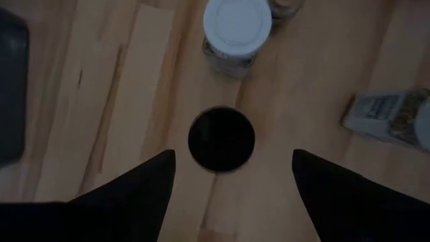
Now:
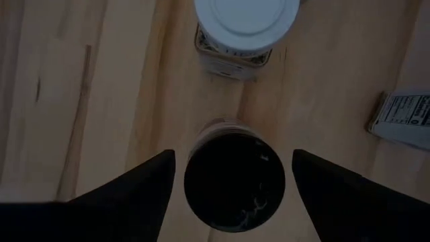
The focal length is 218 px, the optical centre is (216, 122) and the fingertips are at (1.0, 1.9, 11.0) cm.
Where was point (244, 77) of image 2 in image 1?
[240, 76]
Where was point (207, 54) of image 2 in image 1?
[211, 56]
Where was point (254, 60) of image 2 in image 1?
[245, 63]
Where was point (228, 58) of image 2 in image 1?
[225, 60]
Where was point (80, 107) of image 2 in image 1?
[110, 95]
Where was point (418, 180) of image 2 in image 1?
[384, 168]
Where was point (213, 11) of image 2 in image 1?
[214, 28]
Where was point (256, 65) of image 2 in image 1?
[246, 66]
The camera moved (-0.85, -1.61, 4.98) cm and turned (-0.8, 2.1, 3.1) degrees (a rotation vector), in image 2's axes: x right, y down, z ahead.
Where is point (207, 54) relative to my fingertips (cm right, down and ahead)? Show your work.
Match in image 1: (211, 56)
Lens distortion: small
With the camera's turn undone = (211, 56) rotated by (0.8, -2.1, -3.1) degrees = (199, 53)
Shift in x = 199 − 207 = -8 px, too small to triangulate
Depth by eye ≈ 12.1 cm
Right of the camera = (x − centre x) × depth / focal length = (207 − 216) × 12.1 / 218 = -0.5 cm
Down from the camera = (y − centre y) × depth / focal length = (54 − 122) × 12.1 / 218 = -3.8 cm
Offset = (right, down, depth) − fingertips = (-0.5, -3.8, 12.1) − (1.0, 1.9, 11.0) = (-1.5, -5.7, 1.1) cm
Would the fingertips close on that exact spot? no
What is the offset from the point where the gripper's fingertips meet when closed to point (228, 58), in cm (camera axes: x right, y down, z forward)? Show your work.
Match in image 1: (225, 60)
Lens distortion: small
With the camera's turn undone = (225, 60) rotated by (0.8, -2.1, -3.1) degrees = (214, 57)
Shift in x = 214 − 228 = -14 px
Pixels from centre = 214 − 216 = -2 px
Depth = (focal length × move right − pixels from centre × move ahead) / shift = (218 × (-0.85) − (-2) × 4.98) / (-14) = (-185.3 − (-9.96)) / (-14) = -175.34 / (-14) = 12.5 cm
Right of the camera = (x − centre x) × depth / focal length = (228 − 216) × 12.5 / 218 = 0.7 cm
Down from the camera = (y − centre y) × depth / focal length = (58 − 122) × 12.5 / 218 = -3.7 cm
Offset = (right, down, depth) − fingertips = (0.7, -3.7, 12.5) − (1.0, 1.9, 11.0) = (-0.3, -5.6, 1.5) cm
Would the fingertips close on that exact spot? no
